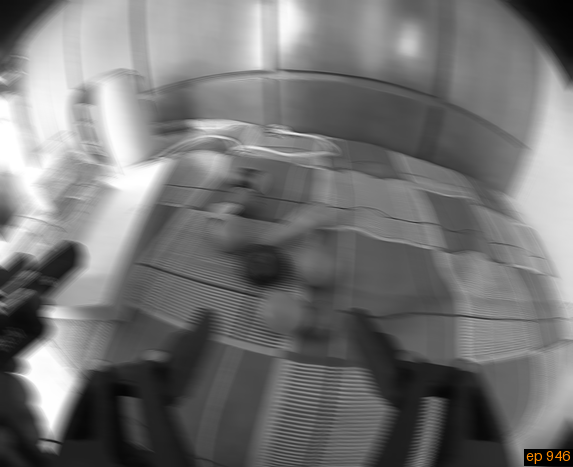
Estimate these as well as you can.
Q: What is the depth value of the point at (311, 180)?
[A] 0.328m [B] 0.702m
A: A
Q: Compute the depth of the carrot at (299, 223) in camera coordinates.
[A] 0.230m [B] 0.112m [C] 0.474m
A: A
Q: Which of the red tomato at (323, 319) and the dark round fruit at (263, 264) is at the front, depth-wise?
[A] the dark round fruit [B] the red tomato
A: B
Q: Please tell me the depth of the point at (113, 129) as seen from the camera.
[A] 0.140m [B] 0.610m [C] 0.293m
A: C
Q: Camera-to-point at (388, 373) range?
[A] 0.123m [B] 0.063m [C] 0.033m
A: B
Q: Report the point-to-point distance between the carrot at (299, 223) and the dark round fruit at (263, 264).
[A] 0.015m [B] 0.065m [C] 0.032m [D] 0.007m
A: B
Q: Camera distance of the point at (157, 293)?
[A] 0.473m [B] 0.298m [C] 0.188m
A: C
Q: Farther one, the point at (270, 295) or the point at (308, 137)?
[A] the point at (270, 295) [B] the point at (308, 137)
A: B
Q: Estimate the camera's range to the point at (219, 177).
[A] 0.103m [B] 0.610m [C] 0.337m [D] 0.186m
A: C
